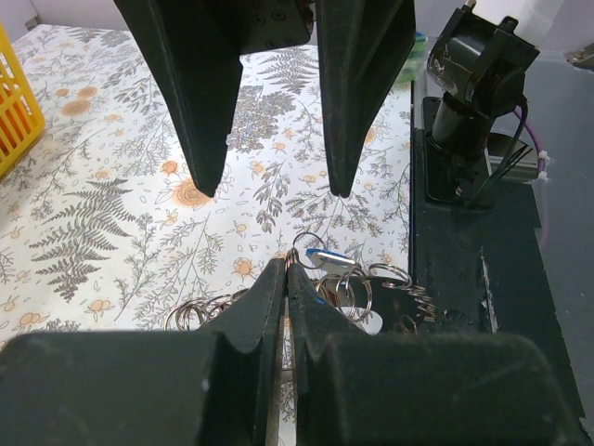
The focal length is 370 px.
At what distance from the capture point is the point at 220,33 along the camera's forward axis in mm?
162

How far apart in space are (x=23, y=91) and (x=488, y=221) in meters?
0.550

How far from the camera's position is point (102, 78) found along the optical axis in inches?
22.32

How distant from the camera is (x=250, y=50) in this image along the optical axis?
0.181m

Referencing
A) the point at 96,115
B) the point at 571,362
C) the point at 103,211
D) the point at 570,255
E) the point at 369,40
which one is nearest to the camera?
the point at 369,40

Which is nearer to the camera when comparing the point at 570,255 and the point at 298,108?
the point at 570,255

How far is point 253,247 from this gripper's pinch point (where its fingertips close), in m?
0.211

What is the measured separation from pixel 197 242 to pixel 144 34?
24.8 cm

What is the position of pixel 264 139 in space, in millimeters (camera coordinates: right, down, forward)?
(-33, -110, 463)

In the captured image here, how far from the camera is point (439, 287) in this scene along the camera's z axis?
32.8 centimetres

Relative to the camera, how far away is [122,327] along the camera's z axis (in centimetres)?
30.8

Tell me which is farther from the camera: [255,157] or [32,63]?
[32,63]

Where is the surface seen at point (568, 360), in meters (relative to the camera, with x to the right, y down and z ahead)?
(0.220, 0.106, 0.284)

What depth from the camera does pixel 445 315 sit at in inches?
12.24

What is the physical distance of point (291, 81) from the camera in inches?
21.69

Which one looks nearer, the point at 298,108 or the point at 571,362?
the point at 571,362

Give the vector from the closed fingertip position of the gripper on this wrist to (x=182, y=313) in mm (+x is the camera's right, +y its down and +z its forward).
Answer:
(-92, 58, 165)

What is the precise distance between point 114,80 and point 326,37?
0.558m

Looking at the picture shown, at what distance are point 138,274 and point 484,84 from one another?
14.55 inches

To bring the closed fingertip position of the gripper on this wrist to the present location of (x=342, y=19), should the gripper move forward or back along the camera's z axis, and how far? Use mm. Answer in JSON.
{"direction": "back", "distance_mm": 40}

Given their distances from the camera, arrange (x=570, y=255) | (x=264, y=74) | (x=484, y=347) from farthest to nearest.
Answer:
(x=264, y=74)
(x=570, y=255)
(x=484, y=347)

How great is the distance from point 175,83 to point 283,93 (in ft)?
1.366

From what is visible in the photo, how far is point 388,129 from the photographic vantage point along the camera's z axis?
1.549ft

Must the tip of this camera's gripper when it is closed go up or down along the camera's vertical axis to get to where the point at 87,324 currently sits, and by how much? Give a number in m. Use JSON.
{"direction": "down", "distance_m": 0.066}

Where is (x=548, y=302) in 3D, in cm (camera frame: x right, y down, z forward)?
(22.6, 6.7, 31.5)

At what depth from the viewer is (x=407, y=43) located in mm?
148

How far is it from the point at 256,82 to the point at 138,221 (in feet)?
0.961
